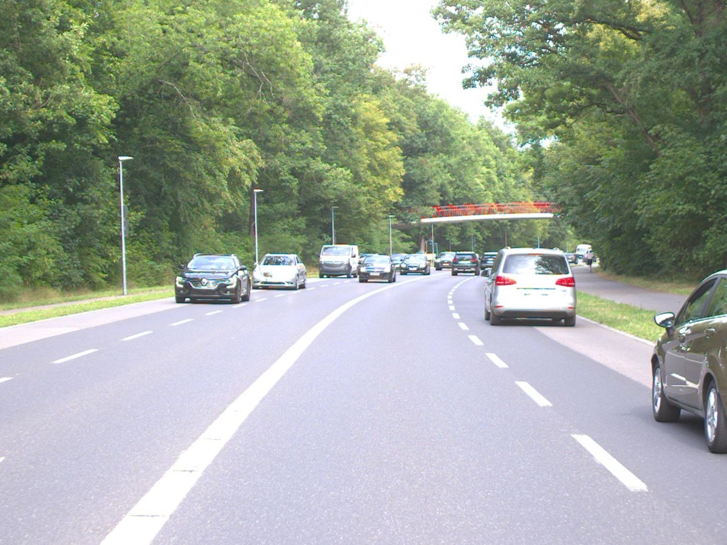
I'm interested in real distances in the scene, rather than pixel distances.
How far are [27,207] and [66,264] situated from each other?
24.3 feet

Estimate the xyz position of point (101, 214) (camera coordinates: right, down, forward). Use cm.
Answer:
(-1027, -224, 6767)

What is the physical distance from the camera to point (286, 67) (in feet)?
241

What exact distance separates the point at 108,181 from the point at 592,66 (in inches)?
804

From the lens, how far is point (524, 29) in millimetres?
74535

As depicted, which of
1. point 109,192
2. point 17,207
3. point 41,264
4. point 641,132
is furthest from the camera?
point 641,132

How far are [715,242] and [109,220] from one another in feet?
77.4

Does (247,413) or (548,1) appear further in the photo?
(548,1)

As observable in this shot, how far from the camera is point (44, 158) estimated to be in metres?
61.4

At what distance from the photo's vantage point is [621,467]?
12413mm

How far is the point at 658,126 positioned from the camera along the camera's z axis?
71597mm

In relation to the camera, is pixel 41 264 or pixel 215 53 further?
pixel 215 53

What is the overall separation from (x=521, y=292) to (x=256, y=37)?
38338mm

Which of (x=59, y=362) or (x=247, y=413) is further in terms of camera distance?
(x=59, y=362)

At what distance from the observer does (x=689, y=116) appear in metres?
76.2

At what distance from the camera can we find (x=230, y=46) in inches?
2857

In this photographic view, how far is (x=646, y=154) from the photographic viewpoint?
79182 mm

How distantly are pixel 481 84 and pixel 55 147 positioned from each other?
2000 centimetres

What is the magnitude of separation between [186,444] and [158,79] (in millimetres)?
61140

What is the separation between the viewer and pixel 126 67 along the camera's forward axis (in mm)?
72632

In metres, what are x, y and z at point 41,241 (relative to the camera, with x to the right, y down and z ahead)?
(-10.74, -1.03, 57.65)

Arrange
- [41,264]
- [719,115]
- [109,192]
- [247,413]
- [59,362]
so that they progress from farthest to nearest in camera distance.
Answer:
[719,115] > [109,192] > [41,264] > [59,362] > [247,413]

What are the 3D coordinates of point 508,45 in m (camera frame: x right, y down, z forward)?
(6.21, -9.65, 73.83)
